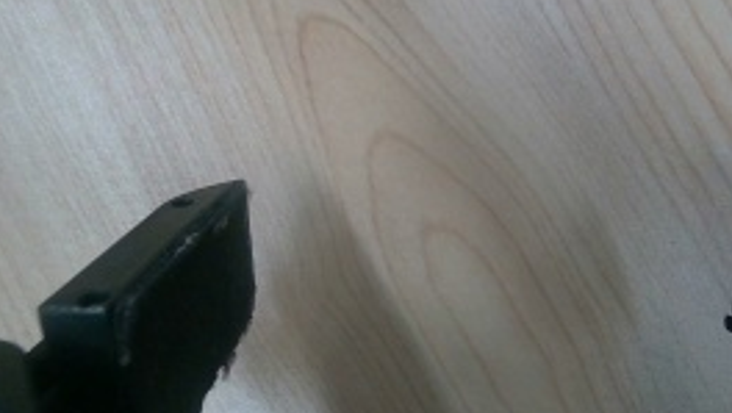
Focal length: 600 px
1. Tell me the distance between the camera and the surface at column 223, row 9. [cm]
13.2 centimetres
2. Determine the distance from the surface at column 727, row 81 to the surface at column 223, row 9. [cm]
11.0 centimetres
3. Who's closer to the camera, the surface at column 605, row 392 or the surface at column 156, row 358?
the surface at column 156, row 358
4. Q: distance between the surface at column 433, row 45 and the surface at column 605, row 392 in cm?
8.0 centimetres
5. Could you tell me how far apart the surface at column 397, row 225 and the surface at column 87, row 253 really are in cm?
6.3 centimetres
